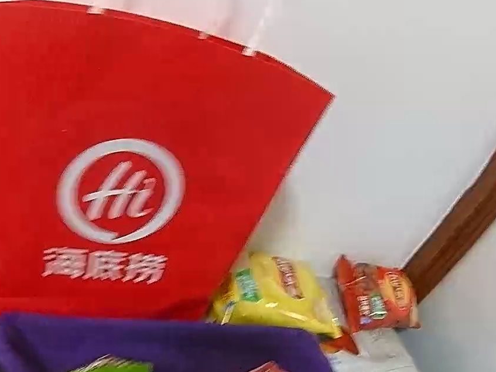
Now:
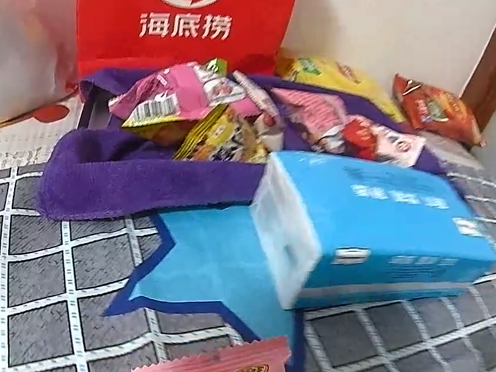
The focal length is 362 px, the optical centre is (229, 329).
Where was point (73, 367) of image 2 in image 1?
out of view
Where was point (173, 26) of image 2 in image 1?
[87, 266]
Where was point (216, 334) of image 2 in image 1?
out of view
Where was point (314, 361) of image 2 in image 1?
out of view
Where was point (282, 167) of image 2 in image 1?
out of view
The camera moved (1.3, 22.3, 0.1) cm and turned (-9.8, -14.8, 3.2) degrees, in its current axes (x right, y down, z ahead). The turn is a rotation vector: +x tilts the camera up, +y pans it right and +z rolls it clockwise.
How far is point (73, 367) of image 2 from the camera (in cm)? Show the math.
Same point in image 1: out of view, so can't triangulate
Depth ~ 16.6 cm
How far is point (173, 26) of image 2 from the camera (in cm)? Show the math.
Same point in image 1: (87, 266)
Lens distortion: too large to triangulate
Depth ~ 27.2 cm
